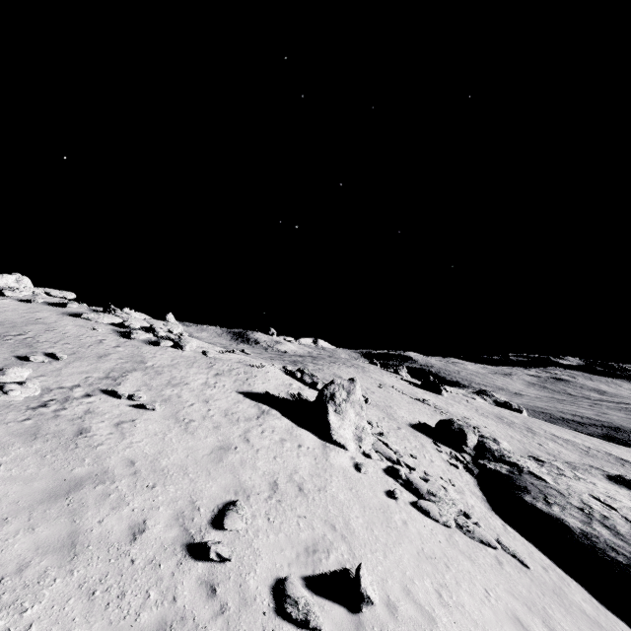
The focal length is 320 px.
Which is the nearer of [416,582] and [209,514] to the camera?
[209,514]

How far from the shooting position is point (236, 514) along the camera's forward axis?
804cm

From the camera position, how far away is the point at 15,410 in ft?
30.9

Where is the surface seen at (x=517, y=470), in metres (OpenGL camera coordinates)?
(13.27, -10.22, -20.77)

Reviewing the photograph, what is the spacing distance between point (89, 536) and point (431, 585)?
28.0 ft

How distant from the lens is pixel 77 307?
20391 mm

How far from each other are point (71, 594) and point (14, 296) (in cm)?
1992

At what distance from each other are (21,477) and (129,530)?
2909 mm

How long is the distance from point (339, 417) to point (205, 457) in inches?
299

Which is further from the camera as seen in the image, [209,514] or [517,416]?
[517,416]

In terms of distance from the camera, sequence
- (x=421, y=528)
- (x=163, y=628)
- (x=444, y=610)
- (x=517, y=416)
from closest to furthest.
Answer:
1. (x=163, y=628)
2. (x=444, y=610)
3. (x=421, y=528)
4. (x=517, y=416)

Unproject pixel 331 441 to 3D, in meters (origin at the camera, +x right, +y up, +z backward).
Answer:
(0.76, -5.87, -14.73)

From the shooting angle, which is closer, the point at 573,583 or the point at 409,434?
the point at 573,583

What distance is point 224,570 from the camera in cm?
655

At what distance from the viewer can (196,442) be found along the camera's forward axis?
1079cm

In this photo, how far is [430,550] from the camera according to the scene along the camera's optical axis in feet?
33.2

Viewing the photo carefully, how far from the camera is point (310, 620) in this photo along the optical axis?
6.06 meters

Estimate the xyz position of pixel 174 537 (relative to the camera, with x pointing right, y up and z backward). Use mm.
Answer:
(-3106, -4881, -6926)

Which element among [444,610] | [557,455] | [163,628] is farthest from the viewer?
[557,455]

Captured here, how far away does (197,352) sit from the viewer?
66.2ft

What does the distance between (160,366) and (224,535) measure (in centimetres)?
1062

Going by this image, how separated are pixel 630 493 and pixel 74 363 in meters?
38.9

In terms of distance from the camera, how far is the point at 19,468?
24.3 feet
